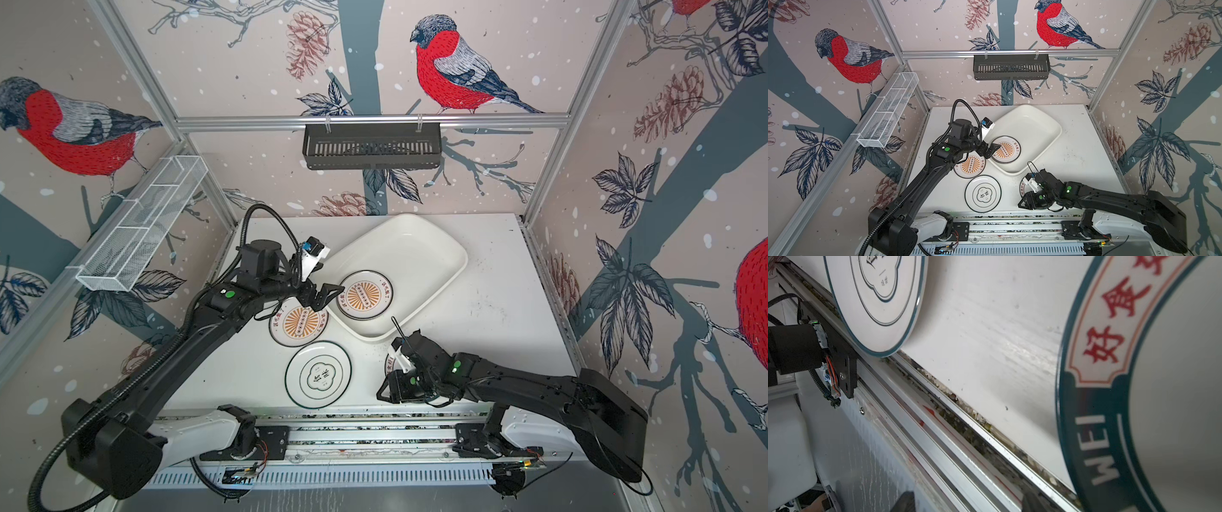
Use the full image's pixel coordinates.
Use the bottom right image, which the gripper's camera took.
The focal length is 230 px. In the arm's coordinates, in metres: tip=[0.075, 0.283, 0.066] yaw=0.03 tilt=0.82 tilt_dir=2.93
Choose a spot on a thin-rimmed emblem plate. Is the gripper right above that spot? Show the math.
Thin-rimmed emblem plate: at (877, 263)
Where the gripper would land: (1033, 446)
Gap right in the image ~ -0.148 m
Gap up in the image ~ 0.103 m
Image right, in the arm's axes = (cos(yaw), sin(yaw)) = (cos(0.03), sin(0.03)) = (1.000, 0.030)
Image up, in the arm's axes = (-sin(yaw), cos(yaw)) = (-0.030, 1.000)
Move = gap right * image right + gap up * image up = -0.148 * (1.000, 0.030) + 0.103 * (-0.030, 1.000) = (-0.151, 0.099) m
New position = tip + move = (0.075, 0.283) + (-0.151, 0.099) = (-0.076, 0.382) m
Distance to move = sqrt((-0.151)**2 + 0.099**2) = 0.181 m
Lined up (within 0.02 m)? 0.181 >= 0.02, so no
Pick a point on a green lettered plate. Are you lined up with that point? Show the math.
Green lettered plate: at (1204, 420)
Where the gripper would land: (1033, 446)
Gap right in the image ~ 0.062 m
Gap up in the image ~ 0.040 m
Image right, in the arm's axes = (cos(yaw), sin(yaw)) = (cos(0.03), sin(0.03)) = (1.000, 0.030)
Image up, in the arm's axes = (-sin(yaw), cos(yaw)) = (-0.030, 1.000)
Move = gap right * image right + gap up * image up = 0.062 * (1.000, 0.030) + 0.040 * (-0.030, 1.000) = (0.061, 0.042) m
New position = tip + move = (0.075, 0.283) + (0.061, 0.042) = (0.136, 0.325) m
Distance to move = sqrt(0.061**2 + 0.042**2) = 0.074 m
Lined up (within 0.02 m)? 0.074 >= 0.02, so no
